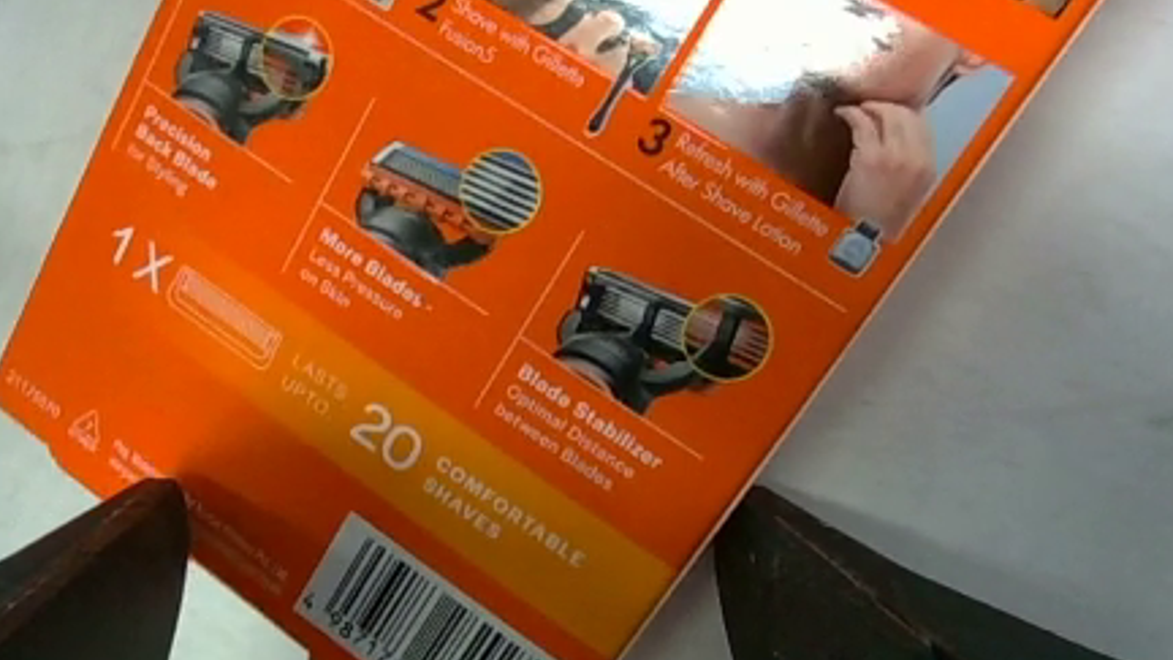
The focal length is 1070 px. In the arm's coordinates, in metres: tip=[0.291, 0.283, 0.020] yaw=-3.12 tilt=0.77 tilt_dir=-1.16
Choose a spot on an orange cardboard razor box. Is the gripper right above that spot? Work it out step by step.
Orange cardboard razor box: pixel (557, 93)
Where the gripper would land: (432, 489)
Gap right in the image ≈ 0.019 m
Gap up in the image ≈ 0.053 m
Image right, in the arm's axes = (cos(yaw), sin(yaw)) = (cos(-3.12), sin(-3.12)) = (-1.000, -0.022)
Image up, in the arm's axes = (-sin(yaw), cos(yaw)) = (0.022, -1.000)
Move = gap right · image right + gap up · image up = 0.019 · (-1.000, -0.022) + 0.053 · (0.022, -1.000) = (-0.018, -0.053) m
Target = tip + move = (0.291, 0.283) + (-0.018, -0.053) = (0.273, 0.230) m
Length of the move = √((-0.018)² + (-0.053)²) = 0.056 m
Lined up (within 0.02 m)? 0.056 ≥ 0.02, so no
